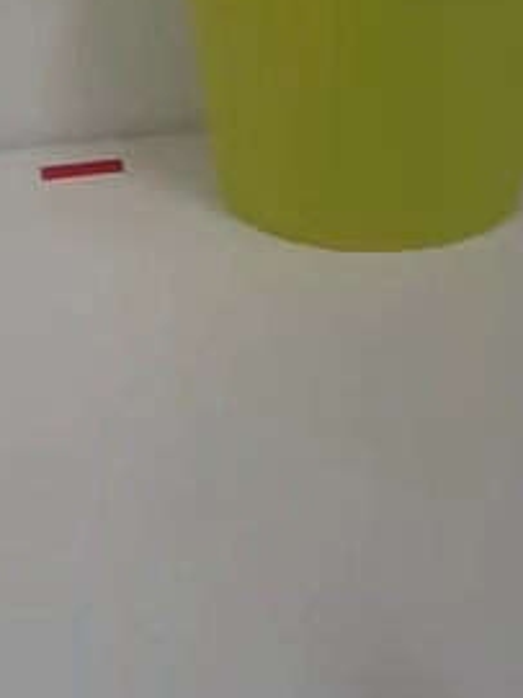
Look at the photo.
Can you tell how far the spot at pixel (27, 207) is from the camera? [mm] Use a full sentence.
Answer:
The depth of the spot at pixel (27, 207) is 522 mm.
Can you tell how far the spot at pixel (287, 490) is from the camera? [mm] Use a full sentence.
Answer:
The depth of the spot at pixel (287, 490) is 334 mm.
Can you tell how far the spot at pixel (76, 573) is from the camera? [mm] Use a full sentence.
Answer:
The depth of the spot at pixel (76, 573) is 305 mm.
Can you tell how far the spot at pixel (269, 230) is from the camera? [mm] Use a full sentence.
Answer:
The depth of the spot at pixel (269, 230) is 489 mm.
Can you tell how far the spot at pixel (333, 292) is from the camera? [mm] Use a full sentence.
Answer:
The depth of the spot at pixel (333, 292) is 442 mm.
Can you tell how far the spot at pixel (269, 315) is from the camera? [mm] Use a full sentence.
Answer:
The depth of the spot at pixel (269, 315) is 427 mm.
